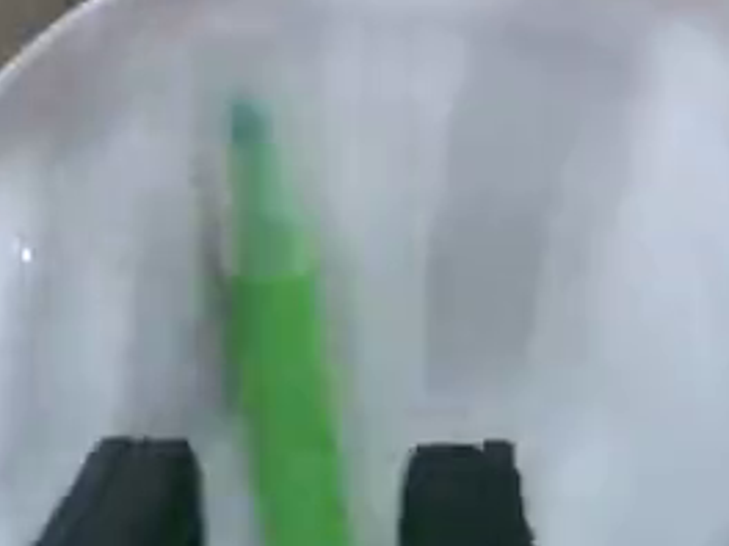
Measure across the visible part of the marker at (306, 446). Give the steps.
Physical size ≈ 1.5 cm
Opposite edges: (250, 455), (340, 442)
Apparent size = √((340 - 250)² + (455 - 442)²) = 91 px
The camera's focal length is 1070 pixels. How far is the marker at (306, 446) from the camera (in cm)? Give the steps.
Distance from the camera = focal length · physical size / apparent size = 1070 · 1.5 / 91 = 17.6 cm
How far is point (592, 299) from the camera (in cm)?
18.2
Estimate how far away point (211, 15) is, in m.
0.160
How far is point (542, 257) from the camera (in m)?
0.179
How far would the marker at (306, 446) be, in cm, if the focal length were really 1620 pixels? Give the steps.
Distance from the camera = focal length · physical size / apparent size = 1620 · 1.5 / 91 = 26.7 cm
